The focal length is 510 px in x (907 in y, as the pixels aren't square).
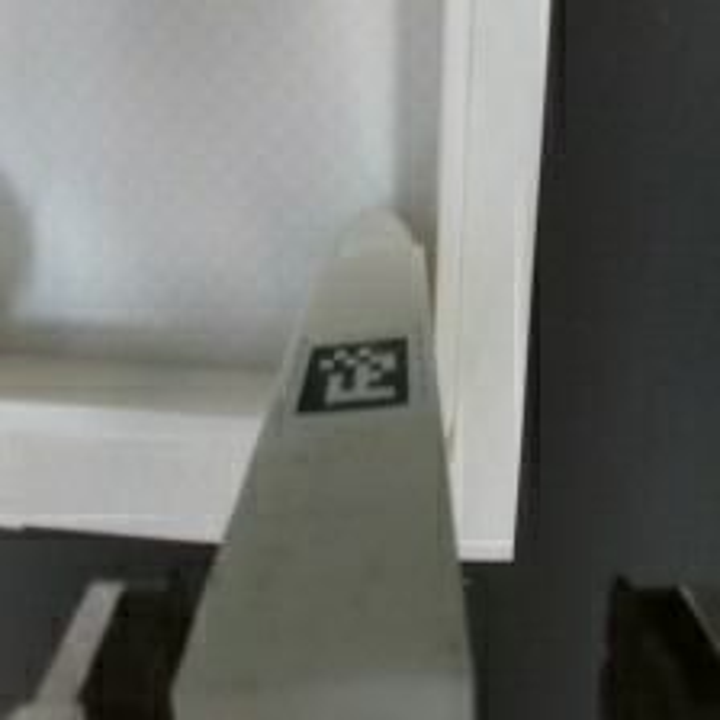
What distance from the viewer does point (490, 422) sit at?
0.530 feet

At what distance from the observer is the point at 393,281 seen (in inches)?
5.26

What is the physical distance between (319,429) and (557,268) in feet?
0.40

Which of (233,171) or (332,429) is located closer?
(332,429)

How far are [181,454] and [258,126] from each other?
0.225 ft

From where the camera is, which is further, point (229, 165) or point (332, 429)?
point (229, 165)

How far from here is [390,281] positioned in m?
0.13

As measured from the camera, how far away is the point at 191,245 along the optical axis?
186 mm

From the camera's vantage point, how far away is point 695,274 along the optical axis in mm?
178

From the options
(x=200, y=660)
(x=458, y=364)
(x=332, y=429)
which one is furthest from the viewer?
(x=458, y=364)

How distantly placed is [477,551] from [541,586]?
4.9 centimetres

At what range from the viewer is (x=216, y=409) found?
17.1 cm

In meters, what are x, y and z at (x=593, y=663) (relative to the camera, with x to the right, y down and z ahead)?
(0.093, 0.071, 0.209)

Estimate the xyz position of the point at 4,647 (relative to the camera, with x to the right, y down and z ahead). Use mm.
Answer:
(-164, 75, 230)

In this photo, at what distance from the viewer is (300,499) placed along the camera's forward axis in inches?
2.94

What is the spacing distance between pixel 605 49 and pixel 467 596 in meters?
0.12

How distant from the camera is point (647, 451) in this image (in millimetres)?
191

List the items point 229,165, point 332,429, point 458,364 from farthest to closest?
point 229,165 > point 458,364 > point 332,429

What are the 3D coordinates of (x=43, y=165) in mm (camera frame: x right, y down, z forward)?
(-117, -39, 185)

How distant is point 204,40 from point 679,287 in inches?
6.77

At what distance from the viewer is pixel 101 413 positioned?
172mm

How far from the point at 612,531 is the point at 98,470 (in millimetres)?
190
